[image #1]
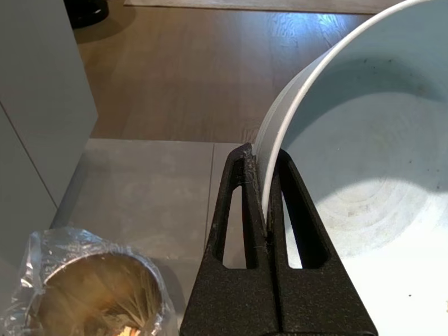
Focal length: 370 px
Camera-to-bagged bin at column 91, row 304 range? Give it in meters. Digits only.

0.66

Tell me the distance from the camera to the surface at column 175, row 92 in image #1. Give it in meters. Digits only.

1.37

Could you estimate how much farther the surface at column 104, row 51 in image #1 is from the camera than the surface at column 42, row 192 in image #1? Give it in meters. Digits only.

0.73

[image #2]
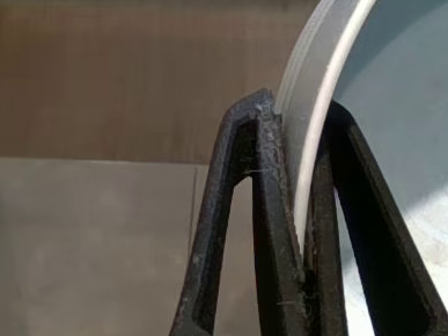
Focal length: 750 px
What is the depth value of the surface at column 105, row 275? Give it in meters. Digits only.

1.17

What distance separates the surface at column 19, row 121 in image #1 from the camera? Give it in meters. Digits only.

0.70

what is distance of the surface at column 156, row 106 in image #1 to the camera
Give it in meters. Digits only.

1.31

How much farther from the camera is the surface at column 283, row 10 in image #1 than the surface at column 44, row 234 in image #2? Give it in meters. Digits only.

0.64

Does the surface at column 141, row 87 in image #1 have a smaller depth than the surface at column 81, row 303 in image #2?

nope

